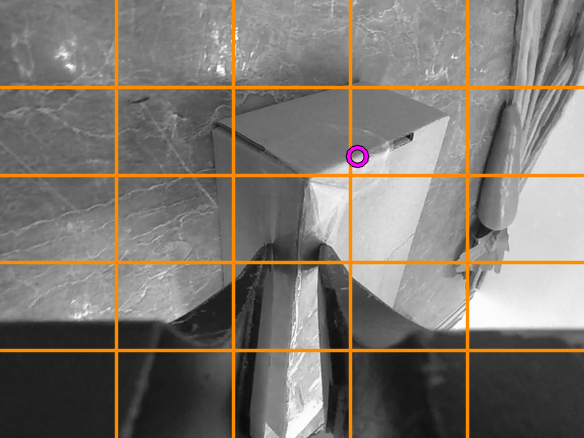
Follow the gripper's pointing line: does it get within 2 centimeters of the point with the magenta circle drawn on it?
no
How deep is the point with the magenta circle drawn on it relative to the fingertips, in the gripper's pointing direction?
1.6 centimeters
